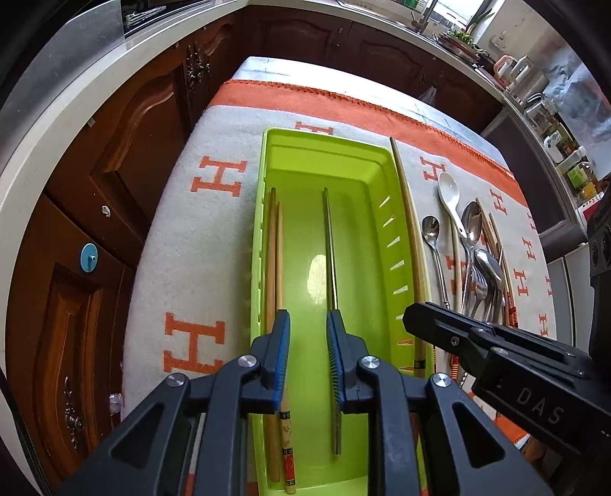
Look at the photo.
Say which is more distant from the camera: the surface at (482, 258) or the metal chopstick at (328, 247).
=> the surface at (482, 258)
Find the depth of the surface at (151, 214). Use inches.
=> 14.6 inches
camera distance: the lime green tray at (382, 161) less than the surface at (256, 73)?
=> yes
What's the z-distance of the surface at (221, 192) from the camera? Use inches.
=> 7.5 inches
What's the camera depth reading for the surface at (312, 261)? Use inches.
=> 7.3 inches
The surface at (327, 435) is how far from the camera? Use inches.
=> 5.5 inches
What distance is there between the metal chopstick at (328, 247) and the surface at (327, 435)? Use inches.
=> 6.0 inches
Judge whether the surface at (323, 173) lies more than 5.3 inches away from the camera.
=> yes
